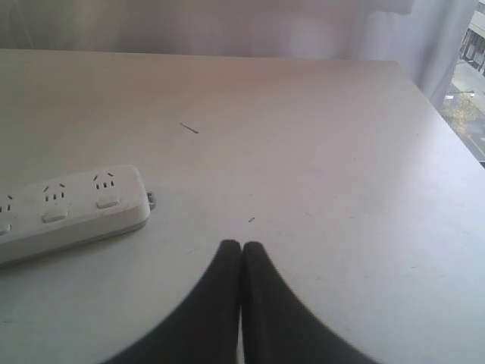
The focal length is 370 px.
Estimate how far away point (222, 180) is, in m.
0.391
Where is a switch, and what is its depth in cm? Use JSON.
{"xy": [104, 204], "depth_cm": 30.2}
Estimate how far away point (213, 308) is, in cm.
7.6
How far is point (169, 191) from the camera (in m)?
0.377
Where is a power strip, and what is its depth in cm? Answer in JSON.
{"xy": [31, 208], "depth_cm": 29.8}
